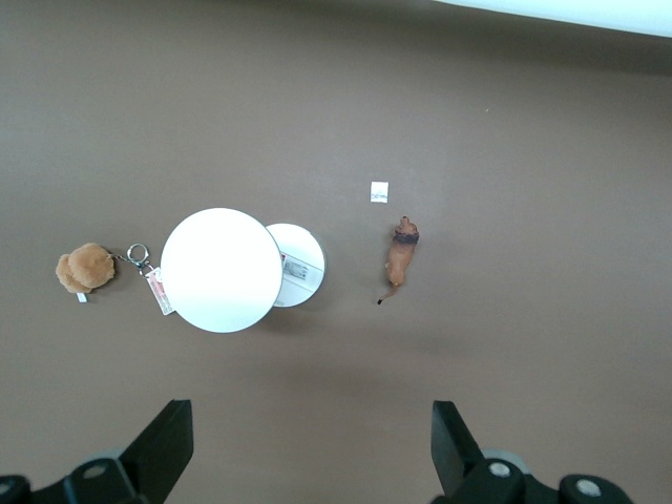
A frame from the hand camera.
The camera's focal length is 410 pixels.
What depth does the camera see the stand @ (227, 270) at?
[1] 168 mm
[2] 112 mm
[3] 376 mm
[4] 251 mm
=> [3]
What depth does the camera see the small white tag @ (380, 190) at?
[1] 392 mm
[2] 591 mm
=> [2]
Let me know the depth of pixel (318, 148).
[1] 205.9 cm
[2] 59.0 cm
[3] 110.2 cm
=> [2]
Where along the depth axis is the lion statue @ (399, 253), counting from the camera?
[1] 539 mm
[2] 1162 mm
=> [1]
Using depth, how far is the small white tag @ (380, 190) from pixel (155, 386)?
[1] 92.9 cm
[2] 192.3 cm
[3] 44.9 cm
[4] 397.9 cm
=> [3]
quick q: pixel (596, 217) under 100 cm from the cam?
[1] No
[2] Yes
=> [2]
